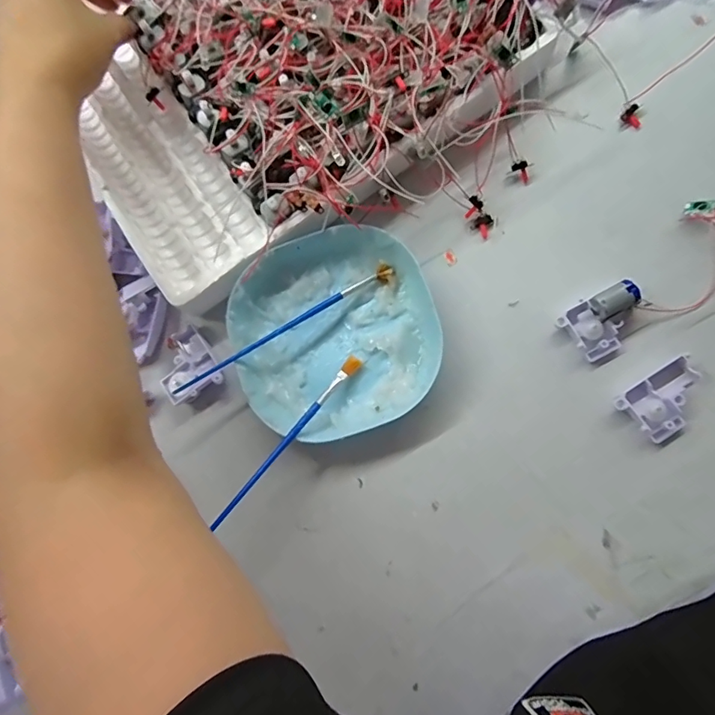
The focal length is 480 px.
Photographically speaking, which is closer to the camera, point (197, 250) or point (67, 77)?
point (67, 77)

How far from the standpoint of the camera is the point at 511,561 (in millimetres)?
292

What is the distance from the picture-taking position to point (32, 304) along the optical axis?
0.687 feet

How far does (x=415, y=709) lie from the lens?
28.3 cm

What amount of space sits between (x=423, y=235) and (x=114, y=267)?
22.8 centimetres

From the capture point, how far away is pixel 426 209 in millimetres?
334

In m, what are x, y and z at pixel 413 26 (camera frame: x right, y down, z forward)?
(0.035, -0.210, 0.303)

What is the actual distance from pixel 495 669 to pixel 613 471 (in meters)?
0.136

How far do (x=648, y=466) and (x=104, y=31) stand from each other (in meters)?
0.434

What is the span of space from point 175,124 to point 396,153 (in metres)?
0.181

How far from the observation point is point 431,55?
0.299 meters

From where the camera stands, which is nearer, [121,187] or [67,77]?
[67,77]

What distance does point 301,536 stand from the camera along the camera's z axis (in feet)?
0.993

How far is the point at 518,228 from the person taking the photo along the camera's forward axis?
0.330 m

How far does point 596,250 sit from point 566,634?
241 mm

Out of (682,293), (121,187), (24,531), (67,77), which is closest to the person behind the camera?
(24,531)

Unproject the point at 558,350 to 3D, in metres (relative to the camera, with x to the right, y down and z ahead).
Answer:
(0.131, -0.005, 0.311)

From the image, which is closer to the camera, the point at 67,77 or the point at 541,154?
the point at 67,77

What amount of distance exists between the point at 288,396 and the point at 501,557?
16.9 cm

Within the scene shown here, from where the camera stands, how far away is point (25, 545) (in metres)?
0.176

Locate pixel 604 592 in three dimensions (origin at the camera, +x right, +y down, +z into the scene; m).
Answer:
(0.146, 0.138, 0.281)

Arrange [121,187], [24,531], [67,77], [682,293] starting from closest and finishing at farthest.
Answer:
[24,531] < [67,77] < [682,293] < [121,187]

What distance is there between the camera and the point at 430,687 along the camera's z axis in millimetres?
285
